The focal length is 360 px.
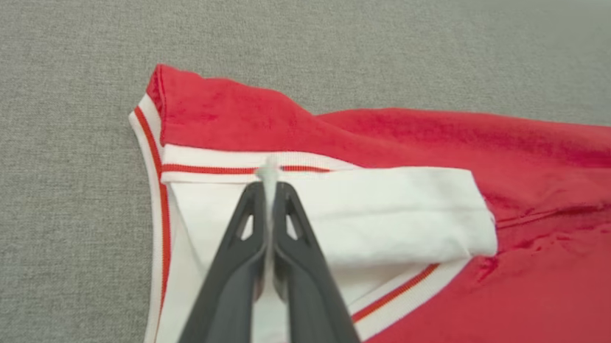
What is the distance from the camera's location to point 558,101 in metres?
0.310

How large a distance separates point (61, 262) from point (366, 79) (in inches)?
8.35

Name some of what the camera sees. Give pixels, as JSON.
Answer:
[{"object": "sleeve", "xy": [377, 216]}]

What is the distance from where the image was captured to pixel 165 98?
168mm

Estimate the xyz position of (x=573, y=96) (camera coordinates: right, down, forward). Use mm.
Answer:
(223, -63, 322)

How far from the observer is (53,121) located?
17.0 centimetres

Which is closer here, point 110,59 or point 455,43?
point 110,59

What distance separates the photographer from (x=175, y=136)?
16.4 centimetres

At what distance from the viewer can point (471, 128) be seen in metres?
0.234

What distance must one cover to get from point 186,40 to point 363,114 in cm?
12.4

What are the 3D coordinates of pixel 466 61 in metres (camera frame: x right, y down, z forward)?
(0.129, -0.089, 0.304)

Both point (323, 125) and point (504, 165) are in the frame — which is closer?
point (323, 125)

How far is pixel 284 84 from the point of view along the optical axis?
0.230m

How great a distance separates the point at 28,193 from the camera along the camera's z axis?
0.486 ft

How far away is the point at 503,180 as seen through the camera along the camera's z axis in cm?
22.0

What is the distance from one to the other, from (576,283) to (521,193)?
5.9cm

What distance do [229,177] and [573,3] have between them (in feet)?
1.755

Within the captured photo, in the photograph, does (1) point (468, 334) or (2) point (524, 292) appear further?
(2) point (524, 292)
